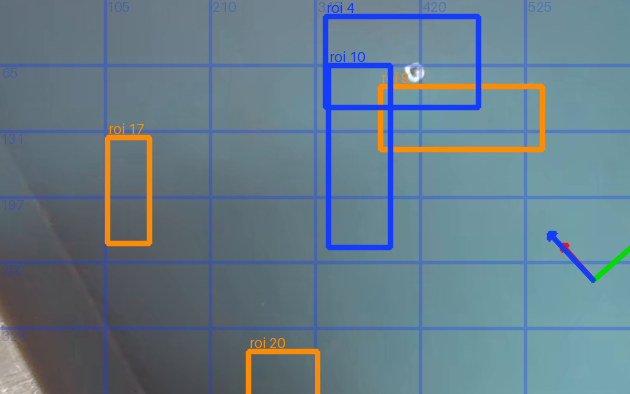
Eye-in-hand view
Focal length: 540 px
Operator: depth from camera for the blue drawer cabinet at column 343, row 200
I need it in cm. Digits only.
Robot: 11.2
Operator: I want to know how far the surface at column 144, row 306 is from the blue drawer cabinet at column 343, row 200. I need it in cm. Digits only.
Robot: 4.4
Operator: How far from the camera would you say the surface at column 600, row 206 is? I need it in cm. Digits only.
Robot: 13.4
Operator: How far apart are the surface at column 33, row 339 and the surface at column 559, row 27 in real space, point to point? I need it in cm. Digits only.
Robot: 13.8
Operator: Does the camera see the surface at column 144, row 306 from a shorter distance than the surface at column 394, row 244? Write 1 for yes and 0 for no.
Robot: 1
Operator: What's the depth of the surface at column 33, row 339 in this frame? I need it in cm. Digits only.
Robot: 7.7
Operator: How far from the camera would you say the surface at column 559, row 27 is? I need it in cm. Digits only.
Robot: 15.0
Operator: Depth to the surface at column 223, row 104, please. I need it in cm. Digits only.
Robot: 11.0
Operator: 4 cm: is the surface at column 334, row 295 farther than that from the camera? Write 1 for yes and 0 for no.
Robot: 1
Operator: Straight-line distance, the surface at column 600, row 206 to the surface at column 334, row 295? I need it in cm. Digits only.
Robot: 7.2
